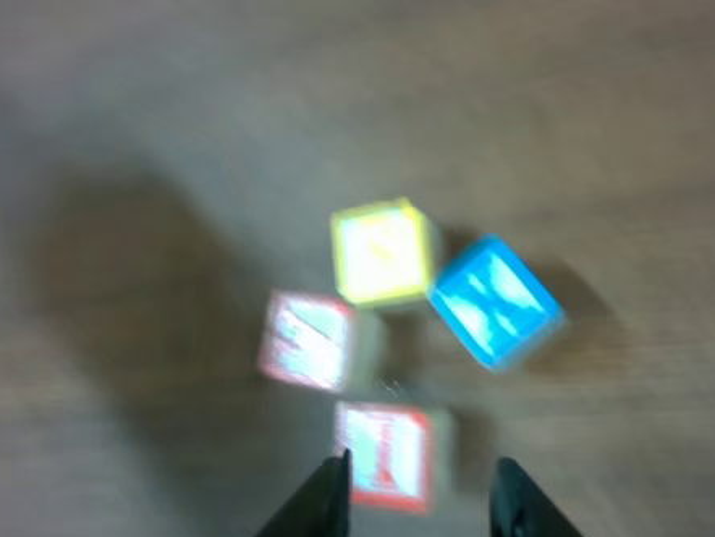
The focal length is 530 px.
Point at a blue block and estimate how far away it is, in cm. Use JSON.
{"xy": [499, 309], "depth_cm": 16.0}
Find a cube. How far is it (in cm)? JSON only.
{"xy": [384, 240], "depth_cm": 17.5}
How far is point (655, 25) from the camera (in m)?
0.189
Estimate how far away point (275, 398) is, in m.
0.212
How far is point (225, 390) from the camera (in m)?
0.220
